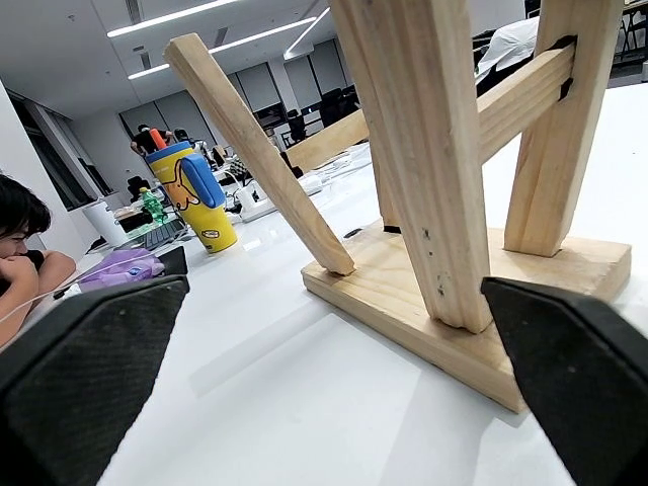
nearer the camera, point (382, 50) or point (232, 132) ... point (382, 50)
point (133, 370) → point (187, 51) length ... 21 cm
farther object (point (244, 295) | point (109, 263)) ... point (109, 263)
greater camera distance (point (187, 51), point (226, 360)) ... point (226, 360)
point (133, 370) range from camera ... 7 cm
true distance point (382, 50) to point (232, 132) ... 14 cm
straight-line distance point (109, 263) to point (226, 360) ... 45 cm
